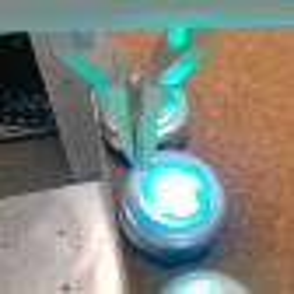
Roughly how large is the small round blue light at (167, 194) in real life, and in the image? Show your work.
Real span ~ 4.0 cm
Endpoints: (141, 194), (208, 194)
Apparent span = 208 - 141 = 67 px
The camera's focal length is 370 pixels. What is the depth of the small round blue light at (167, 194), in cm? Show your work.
Distance from the camera = focal length * real span / apparent span = 370 * 4.0 / 67 = 22.1 cm
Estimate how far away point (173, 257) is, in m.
0.222
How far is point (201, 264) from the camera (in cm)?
24.1
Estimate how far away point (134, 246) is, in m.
0.234
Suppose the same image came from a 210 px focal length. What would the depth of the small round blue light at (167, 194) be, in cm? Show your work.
Distance from the camera = focal length * real span / apparent span = 210 * 4.0 / 67 = 12.5 cm
